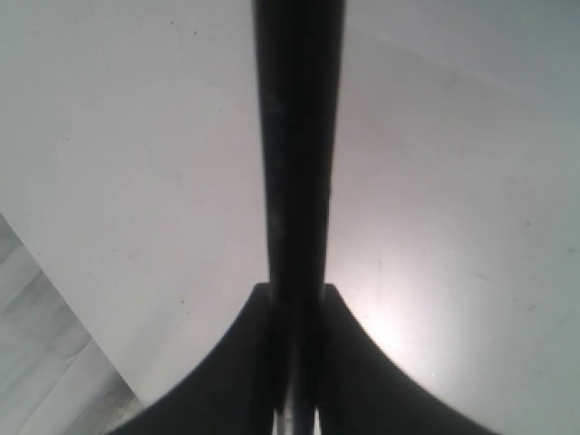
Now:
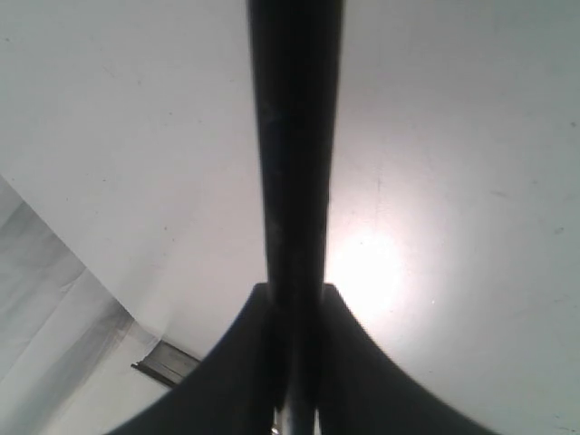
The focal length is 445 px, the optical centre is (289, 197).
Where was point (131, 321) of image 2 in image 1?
[131, 398]
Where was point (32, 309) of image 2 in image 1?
[34, 383]
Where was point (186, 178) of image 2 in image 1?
[205, 255]
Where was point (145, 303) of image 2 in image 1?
[149, 377]
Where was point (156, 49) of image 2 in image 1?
[192, 149]
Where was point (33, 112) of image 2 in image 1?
[71, 194]
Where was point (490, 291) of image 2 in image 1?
[484, 364]
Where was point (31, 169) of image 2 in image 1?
[57, 244]
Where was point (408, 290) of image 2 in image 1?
[410, 363]
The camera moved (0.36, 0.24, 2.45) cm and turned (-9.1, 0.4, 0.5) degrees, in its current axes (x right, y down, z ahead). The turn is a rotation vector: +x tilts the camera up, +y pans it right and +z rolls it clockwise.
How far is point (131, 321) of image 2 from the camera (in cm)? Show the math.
In image 1: (131, 398)
Lens distortion: small
With the camera's turn undone = (131, 398) rotated by (9.1, -0.4, -0.5) degrees = (138, 320)
Shift in x = 138 - 131 = 7 px, too small to triangulate
Depth ≈ 91.2 cm
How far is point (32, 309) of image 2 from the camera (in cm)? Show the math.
In image 1: (34, 383)
Lens distortion: small
With the camera's turn undone = (34, 383) rotated by (9.1, -0.4, -0.5) degrees = (44, 307)
Shift in x = 44 - 32 = 12 px
Pixels from centre = 44 - 289 = -245 px
Depth = (focal length · move right - pixels from centre · move ahead) / shift = (445 · 0.36 - (-245) · 2.45) / 12 = (160.2 - (-600.25)) / 12 = 760.45 / 12 = 63.4 cm
